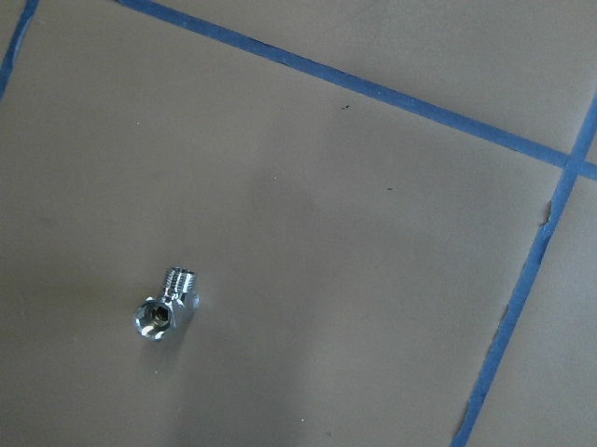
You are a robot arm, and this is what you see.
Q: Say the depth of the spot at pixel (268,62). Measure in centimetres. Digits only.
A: 30.5
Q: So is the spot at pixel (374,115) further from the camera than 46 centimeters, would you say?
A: No.
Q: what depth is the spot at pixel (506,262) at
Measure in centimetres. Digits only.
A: 29.7
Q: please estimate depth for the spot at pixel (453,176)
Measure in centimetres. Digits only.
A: 29.8
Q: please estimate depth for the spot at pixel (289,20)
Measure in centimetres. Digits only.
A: 30.4
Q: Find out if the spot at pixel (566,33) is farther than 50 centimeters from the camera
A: No.
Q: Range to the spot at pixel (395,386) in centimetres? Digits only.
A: 30.2
